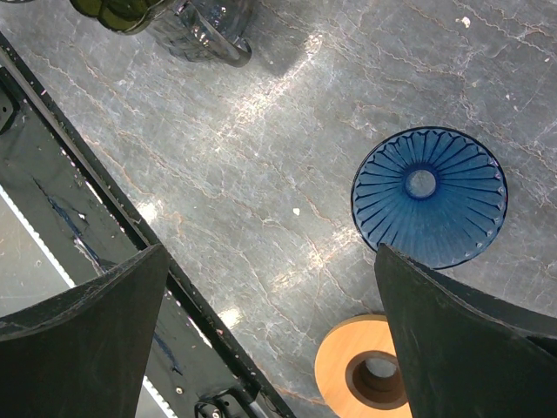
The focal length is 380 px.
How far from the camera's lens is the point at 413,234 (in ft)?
0.912

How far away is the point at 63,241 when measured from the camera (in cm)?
46.1

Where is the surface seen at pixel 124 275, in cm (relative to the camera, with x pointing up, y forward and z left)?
(-2.0, 10.9, 4.5)

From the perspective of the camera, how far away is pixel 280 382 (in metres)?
0.410

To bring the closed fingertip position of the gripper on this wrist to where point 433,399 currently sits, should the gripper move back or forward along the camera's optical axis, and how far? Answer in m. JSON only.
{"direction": "back", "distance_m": 0.052}

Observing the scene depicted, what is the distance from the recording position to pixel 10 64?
1.416ft

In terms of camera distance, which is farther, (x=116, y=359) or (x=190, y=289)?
(x=190, y=289)

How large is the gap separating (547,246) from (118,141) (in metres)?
0.416

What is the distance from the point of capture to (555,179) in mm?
285

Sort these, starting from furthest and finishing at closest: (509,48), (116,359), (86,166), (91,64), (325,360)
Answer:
(86,166), (91,64), (325,360), (509,48), (116,359)

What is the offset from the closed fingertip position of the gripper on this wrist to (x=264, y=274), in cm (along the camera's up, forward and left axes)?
(-4.9, 23.6, 1.1)

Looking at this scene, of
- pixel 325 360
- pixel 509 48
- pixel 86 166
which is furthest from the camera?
pixel 86 166

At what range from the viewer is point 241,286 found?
397 millimetres

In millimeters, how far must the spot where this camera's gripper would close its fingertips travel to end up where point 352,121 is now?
208

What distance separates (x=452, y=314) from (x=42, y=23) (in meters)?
0.490

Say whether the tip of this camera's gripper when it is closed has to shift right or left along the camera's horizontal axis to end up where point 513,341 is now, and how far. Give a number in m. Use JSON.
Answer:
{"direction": "right", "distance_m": 0.044}

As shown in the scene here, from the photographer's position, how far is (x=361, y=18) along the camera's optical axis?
30.2cm

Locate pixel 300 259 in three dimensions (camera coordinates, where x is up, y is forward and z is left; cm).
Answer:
(-4.9, 36.8, -2.2)

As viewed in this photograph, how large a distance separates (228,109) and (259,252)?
5.68 inches

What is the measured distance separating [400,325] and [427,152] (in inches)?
7.18

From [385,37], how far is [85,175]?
13.80 inches

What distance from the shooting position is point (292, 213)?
1.179 feet

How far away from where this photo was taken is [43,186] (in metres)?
0.453

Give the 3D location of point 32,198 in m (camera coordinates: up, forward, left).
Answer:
(0.013, 0.461, 0.306)

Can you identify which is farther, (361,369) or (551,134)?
(361,369)

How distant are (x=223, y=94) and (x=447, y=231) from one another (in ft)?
0.756
